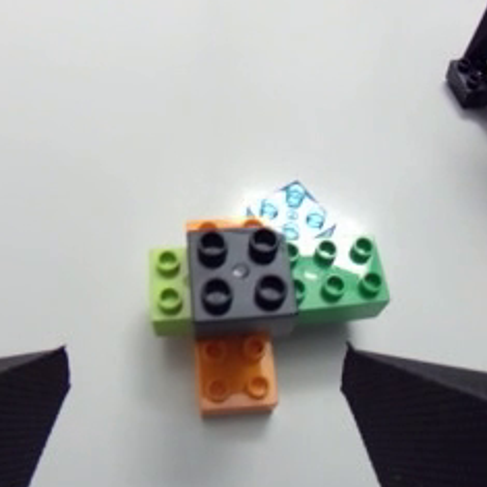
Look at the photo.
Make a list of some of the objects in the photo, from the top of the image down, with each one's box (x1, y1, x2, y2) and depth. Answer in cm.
- clear blue toy brick: [247, 180, 336, 242]; 22.1 cm
- lime green toy brick: [290, 236, 390, 325]; 18.1 cm
- lime green toy brick: [149, 247, 193, 336]; 18.4 cm
- orange toy brick: [195, 334, 278, 417]; 18.2 cm

